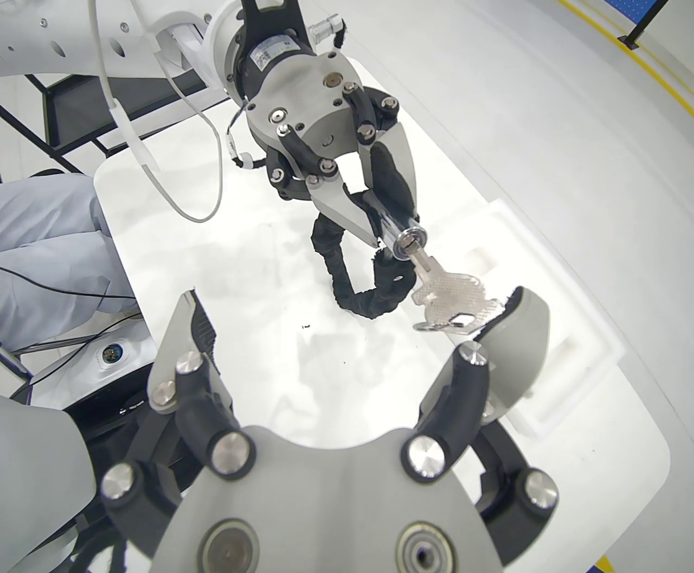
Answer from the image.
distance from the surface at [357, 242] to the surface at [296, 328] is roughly 174 millimeters
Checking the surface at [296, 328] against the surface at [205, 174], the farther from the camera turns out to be the surface at [205, 174].
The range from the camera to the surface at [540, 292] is 384 millimeters.
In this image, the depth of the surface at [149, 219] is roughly 440 millimeters.
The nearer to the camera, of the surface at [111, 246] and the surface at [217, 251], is the surface at [217, 251].
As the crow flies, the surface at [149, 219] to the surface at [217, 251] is 140 millimeters.
